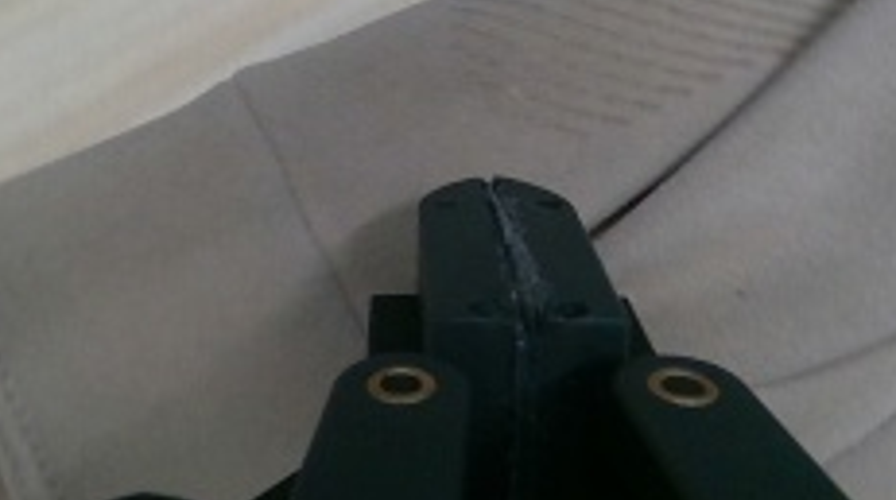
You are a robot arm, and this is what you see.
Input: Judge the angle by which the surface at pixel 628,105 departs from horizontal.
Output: ~4°.
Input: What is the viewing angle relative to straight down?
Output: ~18°.
